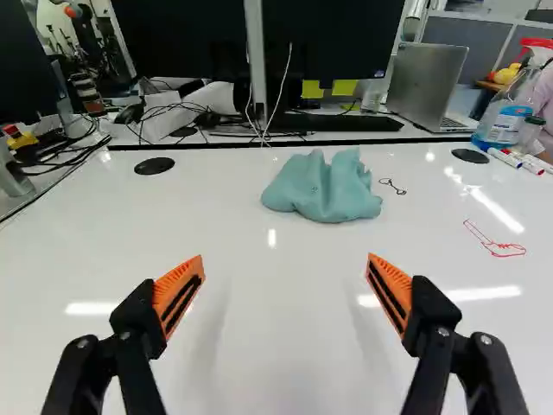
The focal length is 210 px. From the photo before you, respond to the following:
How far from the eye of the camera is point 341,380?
0.186 m

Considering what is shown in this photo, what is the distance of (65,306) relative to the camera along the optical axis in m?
0.228

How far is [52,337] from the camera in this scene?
203 mm

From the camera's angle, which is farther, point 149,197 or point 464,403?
point 149,197

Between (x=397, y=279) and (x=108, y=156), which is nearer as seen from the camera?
(x=397, y=279)

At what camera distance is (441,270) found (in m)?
0.279

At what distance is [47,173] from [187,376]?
583 millimetres

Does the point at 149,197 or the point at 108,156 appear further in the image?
the point at 108,156

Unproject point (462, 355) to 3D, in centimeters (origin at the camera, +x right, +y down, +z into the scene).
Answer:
(9.0, 7.1, 10.1)

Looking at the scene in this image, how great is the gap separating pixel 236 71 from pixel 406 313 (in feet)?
2.156

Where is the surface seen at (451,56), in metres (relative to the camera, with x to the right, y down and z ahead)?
(0.459, -0.435, 0.549)

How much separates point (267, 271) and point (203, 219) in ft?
0.497

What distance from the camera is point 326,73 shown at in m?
0.602

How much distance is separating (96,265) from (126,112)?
511 millimetres

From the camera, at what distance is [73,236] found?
30.6 centimetres

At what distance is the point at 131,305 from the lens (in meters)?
0.113

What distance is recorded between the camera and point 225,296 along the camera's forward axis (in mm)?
246
